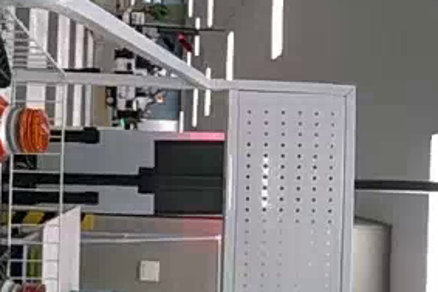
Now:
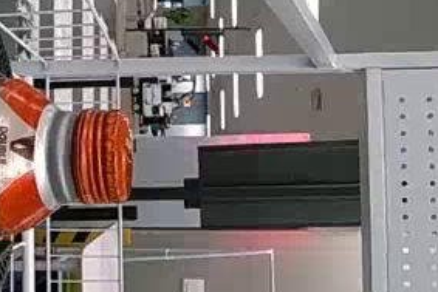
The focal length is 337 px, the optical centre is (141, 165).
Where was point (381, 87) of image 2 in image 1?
[237, 102]
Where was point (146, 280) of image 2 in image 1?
[106, 261]
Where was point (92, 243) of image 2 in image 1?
[53, 219]
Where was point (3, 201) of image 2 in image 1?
out of view
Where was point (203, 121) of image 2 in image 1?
[176, 117]
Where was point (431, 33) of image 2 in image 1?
[368, 51]
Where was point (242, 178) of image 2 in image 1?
[190, 169]
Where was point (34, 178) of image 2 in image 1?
[0, 140]
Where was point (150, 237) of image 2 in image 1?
[112, 222]
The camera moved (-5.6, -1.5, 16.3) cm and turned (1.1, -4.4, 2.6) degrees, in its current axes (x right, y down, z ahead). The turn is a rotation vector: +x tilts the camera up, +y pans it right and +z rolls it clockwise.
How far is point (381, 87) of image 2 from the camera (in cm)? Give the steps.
In image 1: (237, 102)
Lens distortion: small
Without the rotation = (237, 102) rotated by (-1.1, 4.4, -2.6) degrees = (262, 102)
Shift in x = 262 − 381 = -119 px
Pixels from centre = 262 − 141 = 121 px
Depth = (focal length × move right − pixels from centre × move ahead) / shift = (337 × (-5.6) − 121 × 16.3) / (-119) = (-1887.2 − 1972.3) / (-119) = -3859.5 / (-119) = 32.4 cm
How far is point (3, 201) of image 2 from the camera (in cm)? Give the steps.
In image 1: out of view, so can't triangulate
Estimated depth ≈ 11.4 cm
